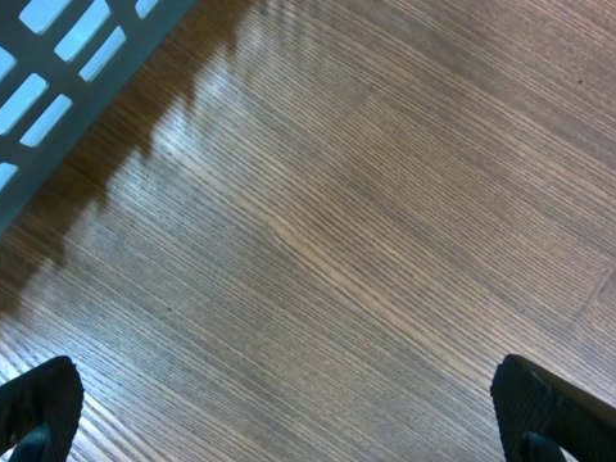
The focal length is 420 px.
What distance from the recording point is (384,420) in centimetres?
21.8

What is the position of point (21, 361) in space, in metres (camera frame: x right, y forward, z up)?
(-0.151, 0.212, -0.069)

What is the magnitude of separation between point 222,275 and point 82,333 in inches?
3.14

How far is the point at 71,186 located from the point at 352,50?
0.563 ft

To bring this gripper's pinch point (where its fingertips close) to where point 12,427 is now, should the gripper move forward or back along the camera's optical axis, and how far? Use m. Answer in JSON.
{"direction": "back", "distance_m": 0.025}

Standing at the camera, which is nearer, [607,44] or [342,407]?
[342,407]

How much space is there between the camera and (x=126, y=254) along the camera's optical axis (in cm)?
21.8

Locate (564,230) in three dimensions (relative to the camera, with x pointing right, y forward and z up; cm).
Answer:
(13.9, 23.1, 0.0)

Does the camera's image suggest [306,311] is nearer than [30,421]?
No

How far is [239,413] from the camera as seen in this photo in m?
0.215

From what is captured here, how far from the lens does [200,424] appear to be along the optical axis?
0.214m

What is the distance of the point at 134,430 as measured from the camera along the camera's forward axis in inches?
8.33

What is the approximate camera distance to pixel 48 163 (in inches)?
8.05

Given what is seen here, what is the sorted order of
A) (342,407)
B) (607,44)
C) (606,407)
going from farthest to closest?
(607,44)
(342,407)
(606,407)

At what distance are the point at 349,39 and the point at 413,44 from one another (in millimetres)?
36

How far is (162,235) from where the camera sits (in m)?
0.220

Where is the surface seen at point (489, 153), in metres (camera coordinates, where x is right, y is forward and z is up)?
(0.099, 0.232, 0.043)

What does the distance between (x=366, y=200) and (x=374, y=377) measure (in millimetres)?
94

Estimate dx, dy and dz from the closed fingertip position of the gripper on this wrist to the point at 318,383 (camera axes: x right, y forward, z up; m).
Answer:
(0.010, 0.123, -0.046)

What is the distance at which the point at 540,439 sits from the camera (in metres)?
0.083

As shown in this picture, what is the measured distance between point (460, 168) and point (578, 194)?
0.219 feet

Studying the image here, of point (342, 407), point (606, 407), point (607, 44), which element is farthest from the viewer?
point (607, 44)

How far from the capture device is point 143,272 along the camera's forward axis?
0.218m

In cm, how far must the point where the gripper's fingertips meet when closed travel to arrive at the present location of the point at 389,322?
13.7

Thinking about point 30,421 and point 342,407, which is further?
point 342,407

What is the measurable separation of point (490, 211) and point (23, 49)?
0.726 feet

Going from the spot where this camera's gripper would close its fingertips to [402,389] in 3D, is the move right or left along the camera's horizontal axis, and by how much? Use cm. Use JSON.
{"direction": "right", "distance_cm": 5.4}
